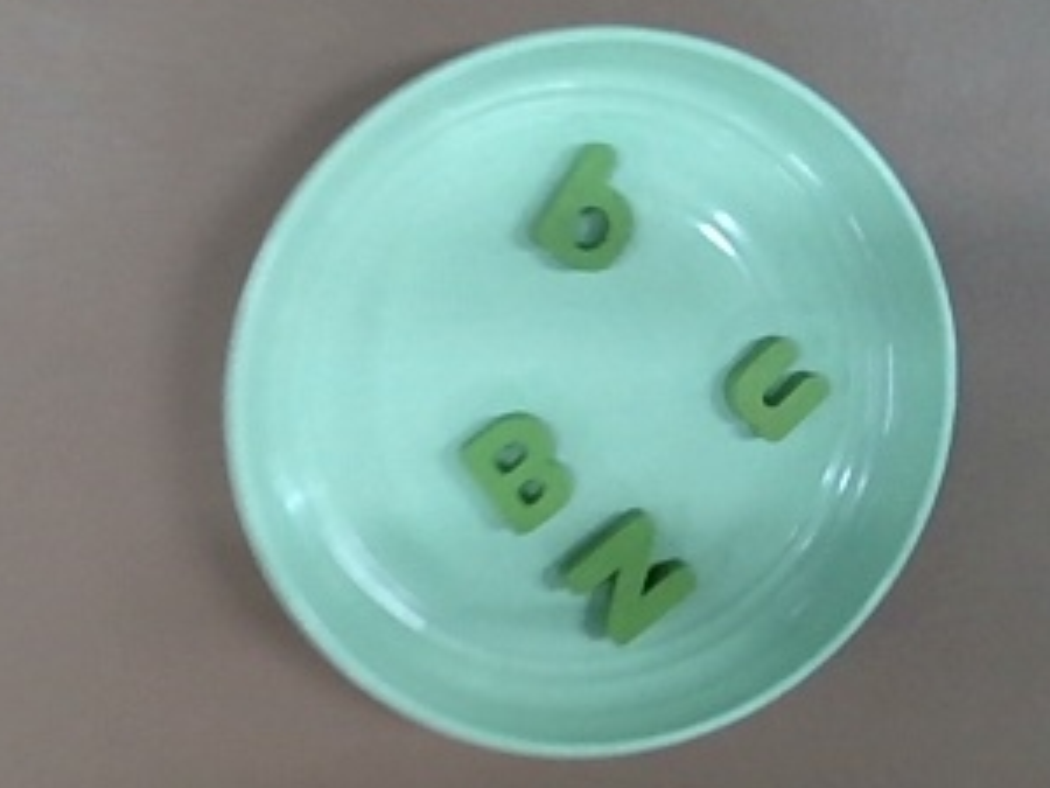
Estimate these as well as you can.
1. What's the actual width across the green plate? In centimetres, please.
19.9
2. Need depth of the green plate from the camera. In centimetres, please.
38.9
